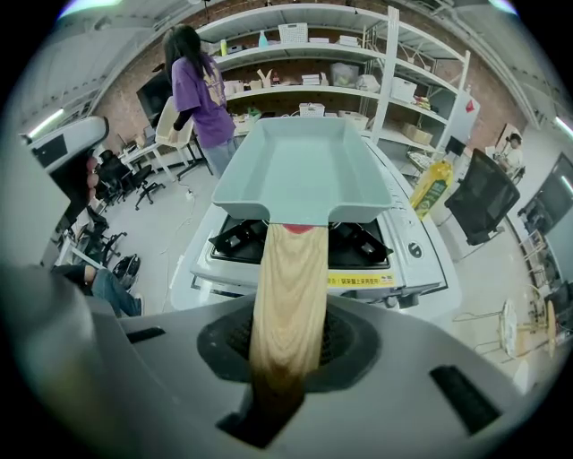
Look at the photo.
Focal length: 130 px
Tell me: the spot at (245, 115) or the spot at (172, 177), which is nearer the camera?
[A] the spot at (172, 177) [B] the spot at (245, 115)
B
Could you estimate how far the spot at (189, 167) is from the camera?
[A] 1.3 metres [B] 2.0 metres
B
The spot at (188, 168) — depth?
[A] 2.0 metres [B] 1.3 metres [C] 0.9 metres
A
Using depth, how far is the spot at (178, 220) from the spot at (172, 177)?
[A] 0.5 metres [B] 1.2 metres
B
